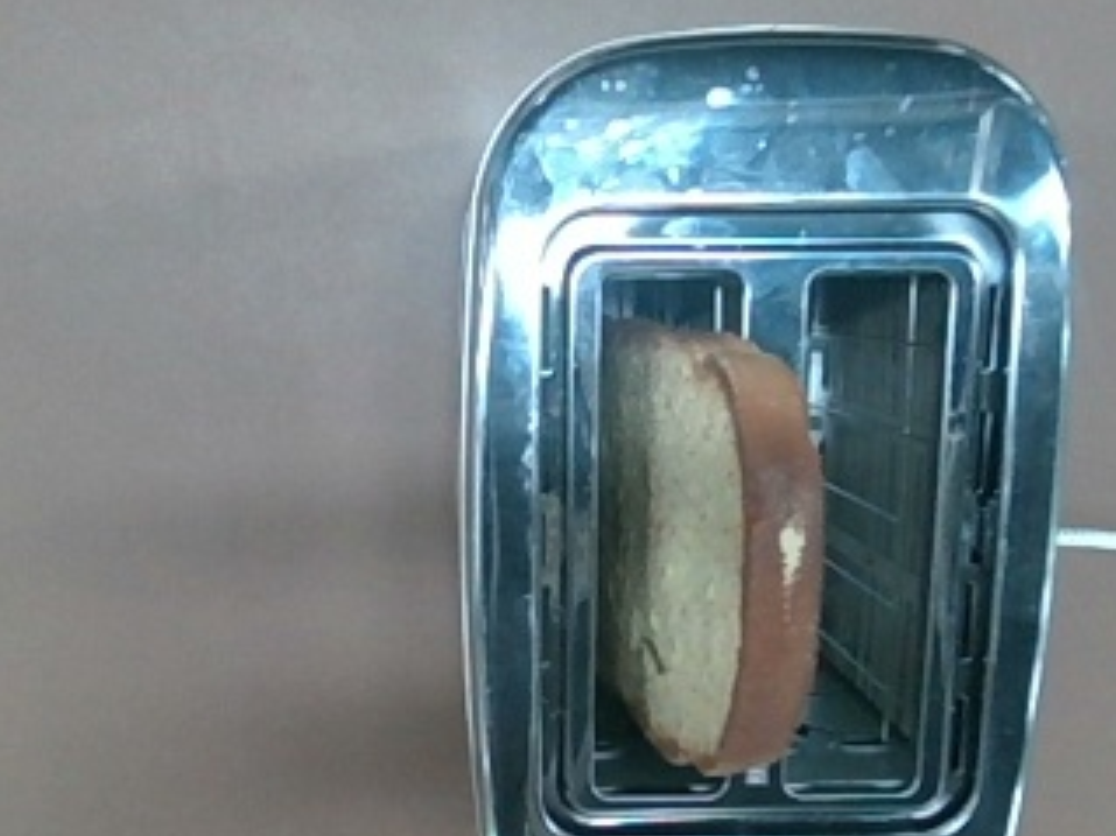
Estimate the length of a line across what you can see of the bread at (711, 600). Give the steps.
True span ≈ 10.3 cm
Edge pixels: (711, 334), (711, 771)
Span in pixels = 771 − 334 = 437 px
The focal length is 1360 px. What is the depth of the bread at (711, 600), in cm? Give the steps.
Depth = focal length × true span ÷ span in pixels = 1360 × 10.3 ÷ 437 = 32.1 cm
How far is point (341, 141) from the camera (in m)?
0.51
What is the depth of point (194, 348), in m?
0.52
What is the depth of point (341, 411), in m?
0.53
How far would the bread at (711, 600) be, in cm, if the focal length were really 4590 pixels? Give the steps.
Depth = focal length × true span ÷ span in pixels = 4590 × 10.3 ÷ 437 = 108.2 cm
